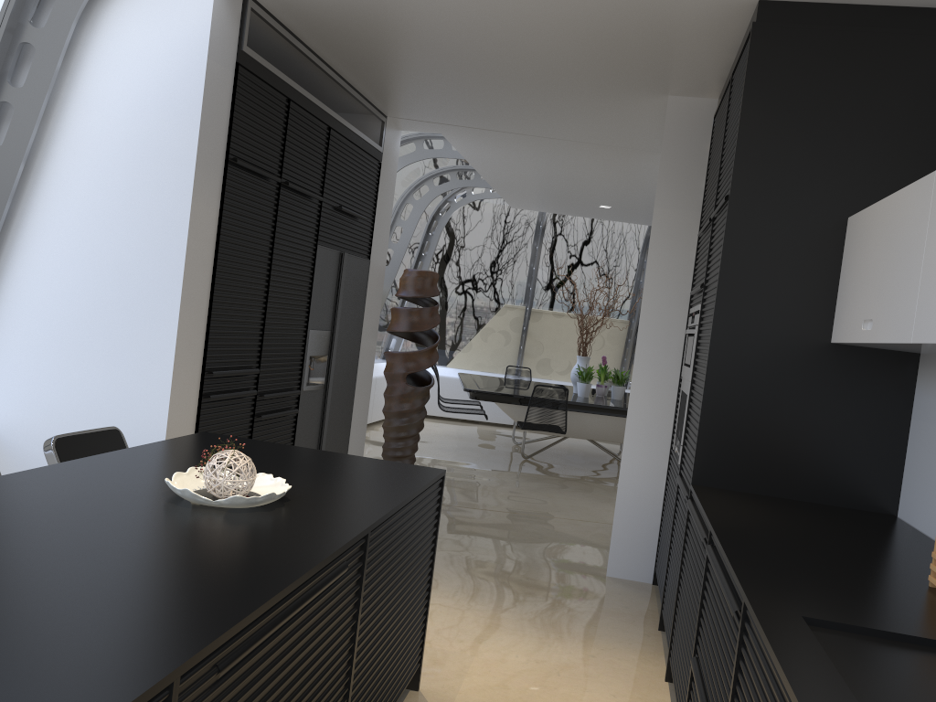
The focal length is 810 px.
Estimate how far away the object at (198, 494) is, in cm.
226.8
